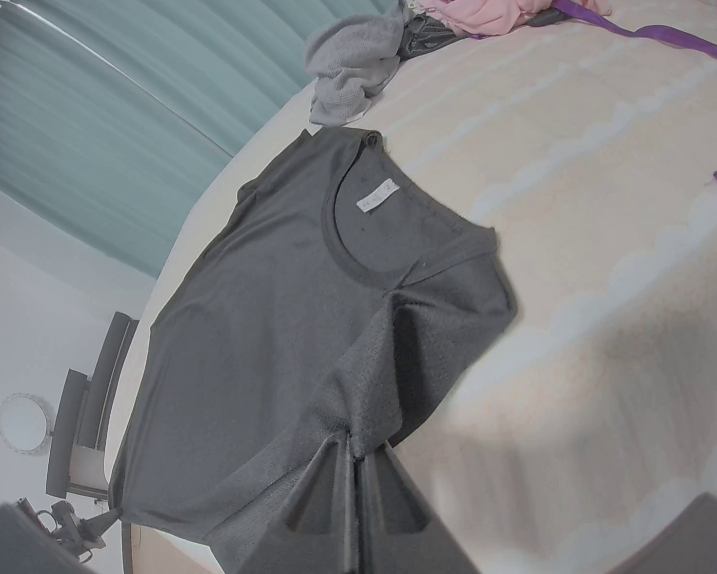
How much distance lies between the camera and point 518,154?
130 millimetres

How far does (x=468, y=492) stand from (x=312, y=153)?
0.345 metres

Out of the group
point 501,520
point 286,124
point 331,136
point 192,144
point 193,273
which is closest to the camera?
point 501,520

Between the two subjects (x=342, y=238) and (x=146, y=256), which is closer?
(x=342, y=238)

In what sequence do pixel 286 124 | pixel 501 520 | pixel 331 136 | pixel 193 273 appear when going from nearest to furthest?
1. pixel 501 520
2. pixel 331 136
3. pixel 193 273
4. pixel 286 124

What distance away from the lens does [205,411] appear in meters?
0.192

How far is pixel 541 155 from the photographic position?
12.0 cm

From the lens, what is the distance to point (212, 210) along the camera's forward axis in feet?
2.225

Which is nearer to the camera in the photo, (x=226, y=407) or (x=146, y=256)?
(x=226, y=407)

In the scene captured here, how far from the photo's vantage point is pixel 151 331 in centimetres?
50.5

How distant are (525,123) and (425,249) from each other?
0.384ft

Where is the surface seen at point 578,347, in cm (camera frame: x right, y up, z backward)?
(8.2, -2.1, -7.5)

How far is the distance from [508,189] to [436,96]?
0.168 metres

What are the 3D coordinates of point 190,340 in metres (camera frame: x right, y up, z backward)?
(-0.222, -0.068, -0.290)

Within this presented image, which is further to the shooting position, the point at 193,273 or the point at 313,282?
the point at 193,273

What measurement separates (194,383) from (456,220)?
0.282 m

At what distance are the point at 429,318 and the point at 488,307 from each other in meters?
0.025

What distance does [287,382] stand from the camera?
151mm

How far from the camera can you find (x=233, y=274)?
298 mm

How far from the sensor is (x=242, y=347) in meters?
0.204

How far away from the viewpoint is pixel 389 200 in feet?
0.581

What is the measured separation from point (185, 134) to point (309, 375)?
5.998 feet

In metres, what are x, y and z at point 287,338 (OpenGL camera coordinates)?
(-0.052, -0.037, -0.177)
